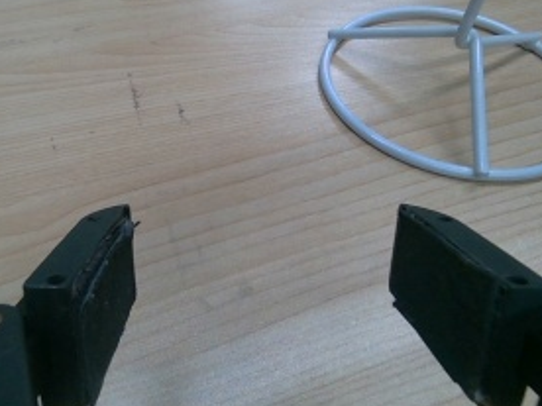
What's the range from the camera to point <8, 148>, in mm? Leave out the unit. 188
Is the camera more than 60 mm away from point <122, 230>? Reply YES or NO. YES
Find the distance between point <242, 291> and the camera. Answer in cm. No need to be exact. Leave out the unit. 16
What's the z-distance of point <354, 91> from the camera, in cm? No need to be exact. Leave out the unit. 23
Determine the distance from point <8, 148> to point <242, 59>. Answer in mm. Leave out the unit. 131
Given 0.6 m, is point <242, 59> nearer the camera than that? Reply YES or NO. YES
